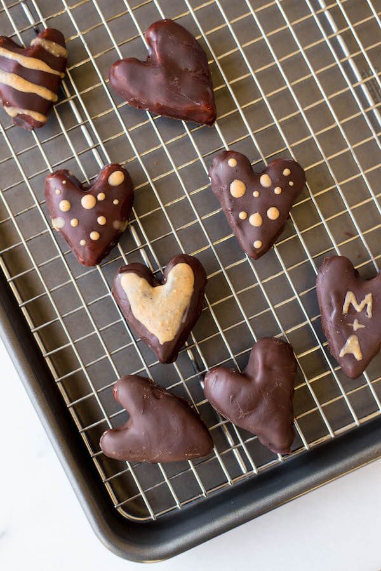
<question>Ignore everything else; how wide is the chocolate heart candy located at (x=258, y=394)?
(A) 7.5 centimeters (B) 13.5 centimeters (C) 4.2 centimeters (D) 2.3 centimeters</question>
<answer>(C)</answer>
<question>distance camera the chocolate heart candy located at (x=258, y=394)
(A) 40.3 centimeters (B) 7.9 centimeters (C) 23.5 centimeters (D) 13.6 centimeters</question>
<answer>(A)</answer>
